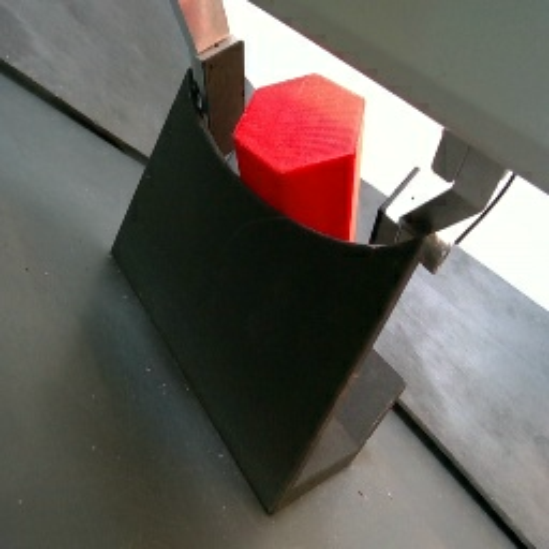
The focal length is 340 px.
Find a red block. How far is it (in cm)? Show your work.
Position in the image: (297, 142)
Edge pixels: (237, 151), (359, 159)
Size in the image = √((359 - 237)² + (159 - 151)²) = 122 px
Actual size ≈ 4.3 cm
Distance = focal length · actual size / size in the image = 340 · 4.3 / 122 = 12.0 cm
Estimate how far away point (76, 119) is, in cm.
32.0
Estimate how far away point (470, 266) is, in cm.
38.8
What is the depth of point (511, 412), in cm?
28.7
